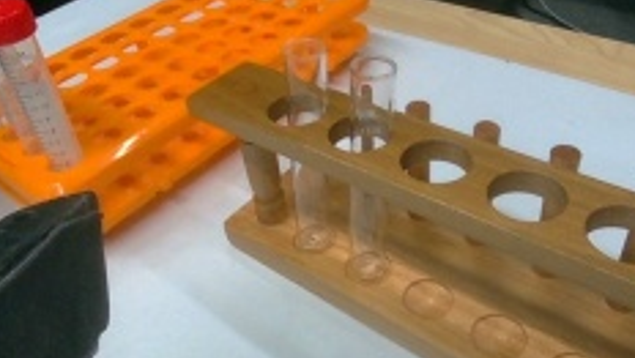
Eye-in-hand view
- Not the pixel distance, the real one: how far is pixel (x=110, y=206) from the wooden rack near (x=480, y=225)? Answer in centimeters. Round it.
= 19
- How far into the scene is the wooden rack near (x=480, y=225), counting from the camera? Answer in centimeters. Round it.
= 17
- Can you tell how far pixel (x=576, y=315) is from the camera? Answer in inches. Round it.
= 9
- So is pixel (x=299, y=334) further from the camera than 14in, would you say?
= No
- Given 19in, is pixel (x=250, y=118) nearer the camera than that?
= Yes
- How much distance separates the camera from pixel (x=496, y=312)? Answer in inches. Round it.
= 9
